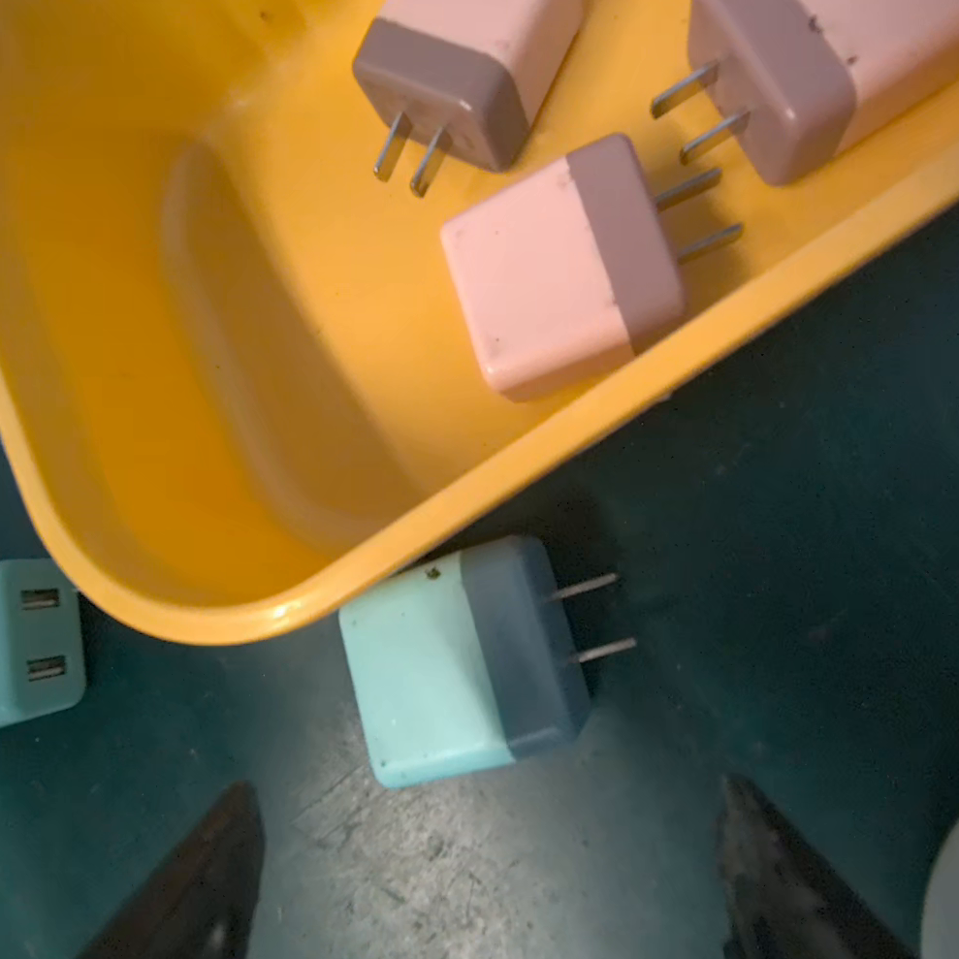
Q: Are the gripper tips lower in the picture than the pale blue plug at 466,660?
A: Yes.
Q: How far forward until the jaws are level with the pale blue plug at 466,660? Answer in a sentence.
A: The fingertips would draw even with the pale blue plug at 466,660 after a forward move of 0.042 meters.
